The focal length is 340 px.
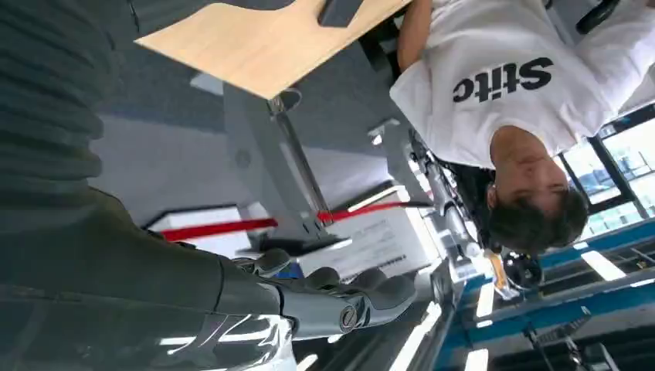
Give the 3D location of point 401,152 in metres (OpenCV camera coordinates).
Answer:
(0.803, -0.387, 3.669)

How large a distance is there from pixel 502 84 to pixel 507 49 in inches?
3.48

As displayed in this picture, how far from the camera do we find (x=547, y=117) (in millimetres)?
792

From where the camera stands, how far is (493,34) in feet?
2.781

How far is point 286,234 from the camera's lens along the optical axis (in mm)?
1452

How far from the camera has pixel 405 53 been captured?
0.958 metres

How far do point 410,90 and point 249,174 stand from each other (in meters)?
0.851

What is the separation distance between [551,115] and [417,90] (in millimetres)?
341

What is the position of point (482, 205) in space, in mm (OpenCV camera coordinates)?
(895, 105, 1932)

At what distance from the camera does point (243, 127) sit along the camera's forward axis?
1534 millimetres

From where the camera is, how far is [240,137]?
5.070 feet

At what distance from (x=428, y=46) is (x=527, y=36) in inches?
9.73

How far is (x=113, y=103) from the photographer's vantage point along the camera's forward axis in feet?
5.252

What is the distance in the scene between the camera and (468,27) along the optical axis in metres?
0.873

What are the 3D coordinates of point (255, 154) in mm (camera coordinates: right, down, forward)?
(-328, -149, 1509)

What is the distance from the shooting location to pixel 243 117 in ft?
5.026
